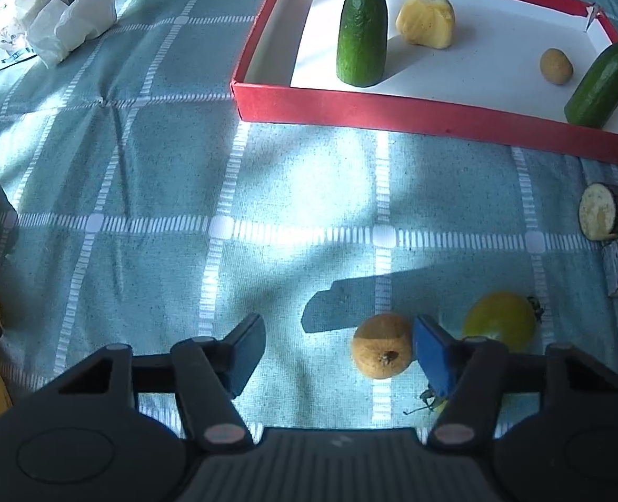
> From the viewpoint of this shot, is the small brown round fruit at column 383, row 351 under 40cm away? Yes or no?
yes
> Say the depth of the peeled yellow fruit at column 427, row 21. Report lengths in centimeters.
approximately 24.2cm
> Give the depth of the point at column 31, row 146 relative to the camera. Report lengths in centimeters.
approximately 25.6cm
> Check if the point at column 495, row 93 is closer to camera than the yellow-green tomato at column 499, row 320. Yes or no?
no
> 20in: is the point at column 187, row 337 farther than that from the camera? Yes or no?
no
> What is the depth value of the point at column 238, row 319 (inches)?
approximately 7.5in
